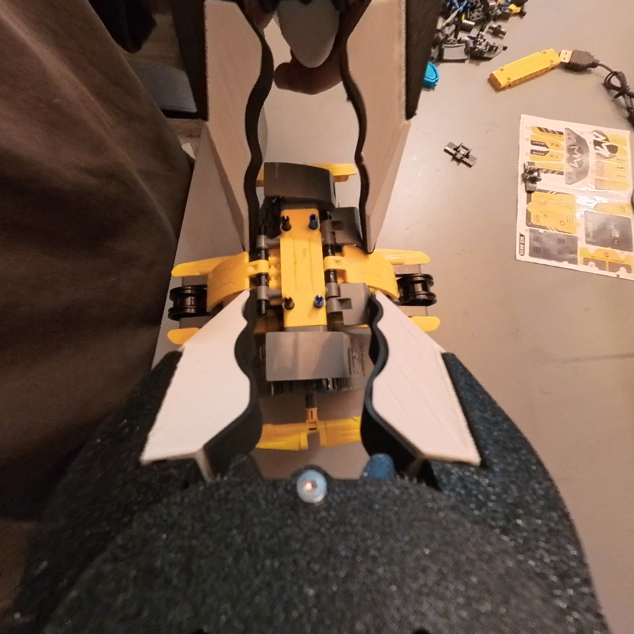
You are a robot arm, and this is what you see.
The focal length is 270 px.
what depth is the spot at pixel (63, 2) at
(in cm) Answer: 18 centimeters
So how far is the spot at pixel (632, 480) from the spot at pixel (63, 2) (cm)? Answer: 59 centimeters
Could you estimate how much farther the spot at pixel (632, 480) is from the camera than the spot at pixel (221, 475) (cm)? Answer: 17 centimeters
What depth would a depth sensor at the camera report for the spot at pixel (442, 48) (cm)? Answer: 33 centimeters
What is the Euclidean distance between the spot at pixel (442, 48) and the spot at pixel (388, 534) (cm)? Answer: 49 centimeters
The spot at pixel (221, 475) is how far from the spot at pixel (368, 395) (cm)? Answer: 4 centimeters
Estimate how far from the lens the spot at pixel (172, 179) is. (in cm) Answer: 29 centimeters
